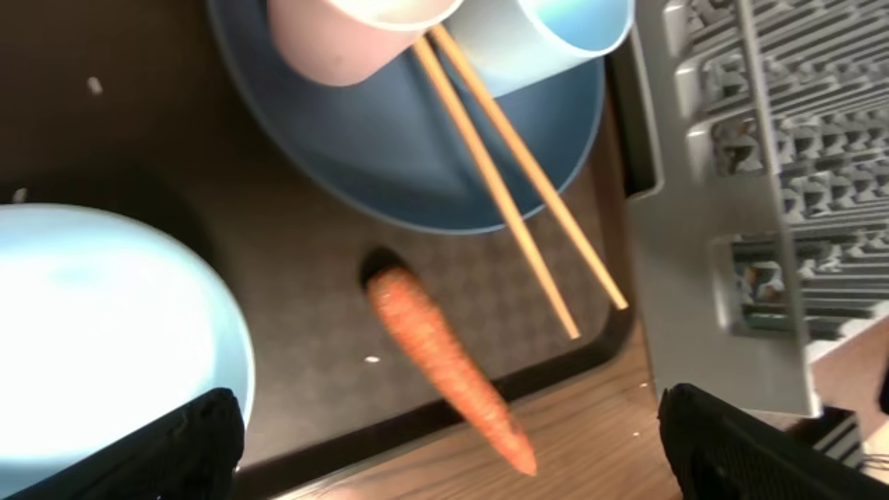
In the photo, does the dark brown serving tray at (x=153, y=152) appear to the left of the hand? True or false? True
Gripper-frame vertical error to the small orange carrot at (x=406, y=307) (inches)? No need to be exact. Down by 2 inches
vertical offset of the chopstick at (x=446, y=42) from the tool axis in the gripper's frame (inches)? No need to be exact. Up by 3 inches
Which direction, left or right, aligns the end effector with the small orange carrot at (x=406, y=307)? Left
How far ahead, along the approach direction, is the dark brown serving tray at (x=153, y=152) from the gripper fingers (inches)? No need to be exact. 5 inches
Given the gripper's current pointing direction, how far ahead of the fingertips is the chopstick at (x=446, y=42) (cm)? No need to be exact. 18 centimetres
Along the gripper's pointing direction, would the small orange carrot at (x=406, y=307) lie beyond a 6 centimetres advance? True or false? True
